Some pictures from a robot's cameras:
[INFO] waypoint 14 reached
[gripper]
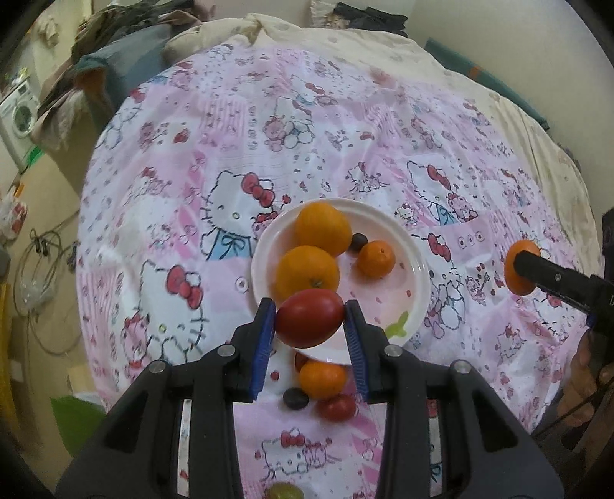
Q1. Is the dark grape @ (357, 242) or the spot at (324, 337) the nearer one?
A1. Closer: the spot at (324, 337)

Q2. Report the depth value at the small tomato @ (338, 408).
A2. Estimated at 177 millimeters.

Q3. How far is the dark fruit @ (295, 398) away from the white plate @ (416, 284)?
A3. I'd say 181 millimeters.

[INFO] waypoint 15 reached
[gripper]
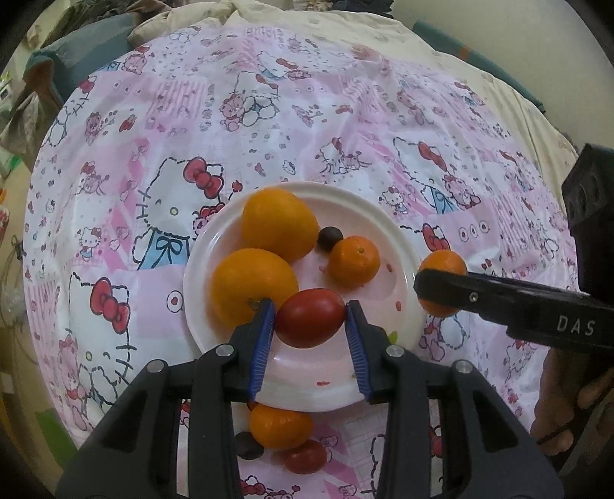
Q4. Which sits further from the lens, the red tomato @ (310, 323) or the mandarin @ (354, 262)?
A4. The mandarin is the farther one.

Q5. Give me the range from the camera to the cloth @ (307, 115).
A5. The camera is 313 millimeters from the cloth @ (307, 115).

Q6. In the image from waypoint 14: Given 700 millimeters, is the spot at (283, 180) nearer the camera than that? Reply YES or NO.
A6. YES

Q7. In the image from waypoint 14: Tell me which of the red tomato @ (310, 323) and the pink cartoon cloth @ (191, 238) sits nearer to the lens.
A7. Pretty sure it's the red tomato.

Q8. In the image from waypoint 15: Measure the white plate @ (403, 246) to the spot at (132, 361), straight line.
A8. I get 251 millimeters.

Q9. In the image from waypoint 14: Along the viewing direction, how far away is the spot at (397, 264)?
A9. It's 279 millimeters away.

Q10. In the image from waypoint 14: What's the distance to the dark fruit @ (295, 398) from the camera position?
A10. Somewhere near 181 millimeters.

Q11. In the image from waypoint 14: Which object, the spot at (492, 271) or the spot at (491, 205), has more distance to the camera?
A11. The spot at (491, 205) is further.

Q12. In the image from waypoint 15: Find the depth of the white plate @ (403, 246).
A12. About 210 millimeters from the camera.

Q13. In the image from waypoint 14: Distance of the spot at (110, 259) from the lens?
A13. About 216 millimeters.

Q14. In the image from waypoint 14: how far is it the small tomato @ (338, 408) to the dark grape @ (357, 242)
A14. Just about 187 millimeters.

